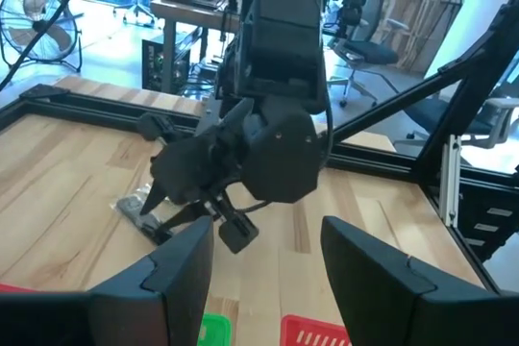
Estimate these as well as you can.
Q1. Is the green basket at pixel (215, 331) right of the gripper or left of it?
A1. left

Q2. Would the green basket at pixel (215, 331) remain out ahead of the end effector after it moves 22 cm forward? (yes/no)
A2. no

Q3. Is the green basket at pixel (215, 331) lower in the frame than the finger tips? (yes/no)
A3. yes

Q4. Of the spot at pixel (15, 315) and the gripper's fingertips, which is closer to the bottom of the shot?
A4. the spot at pixel (15, 315)

